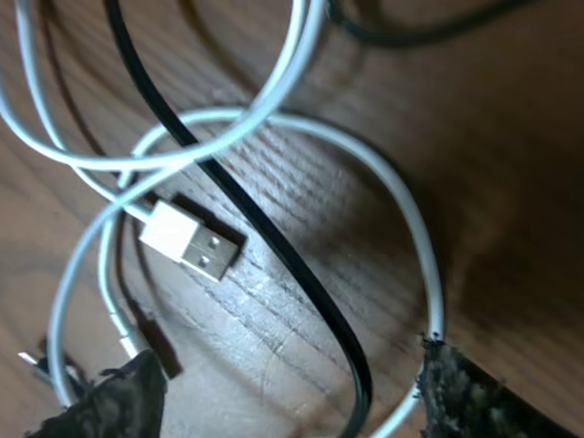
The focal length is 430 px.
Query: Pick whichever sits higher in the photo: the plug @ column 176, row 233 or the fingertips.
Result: The plug @ column 176, row 233.
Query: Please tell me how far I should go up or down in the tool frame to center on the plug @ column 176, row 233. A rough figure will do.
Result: 2 centimeters up.
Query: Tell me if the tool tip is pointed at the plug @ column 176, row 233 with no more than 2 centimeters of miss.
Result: No.
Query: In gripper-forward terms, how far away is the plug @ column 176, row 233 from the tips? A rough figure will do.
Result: 4 centimeters.
